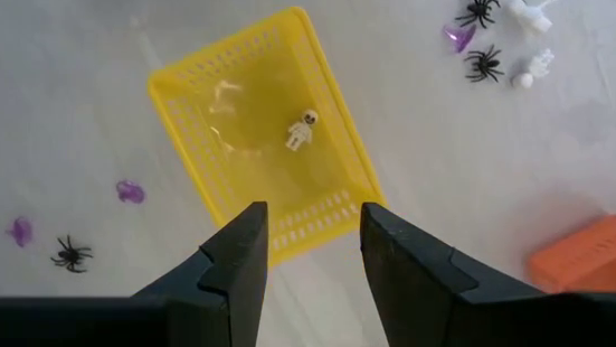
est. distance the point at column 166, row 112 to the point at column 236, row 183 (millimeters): 86
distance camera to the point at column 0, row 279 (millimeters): 296
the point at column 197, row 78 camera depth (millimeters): 259
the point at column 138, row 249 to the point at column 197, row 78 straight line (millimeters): 154
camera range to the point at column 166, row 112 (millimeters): 230
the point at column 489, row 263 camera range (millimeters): 337
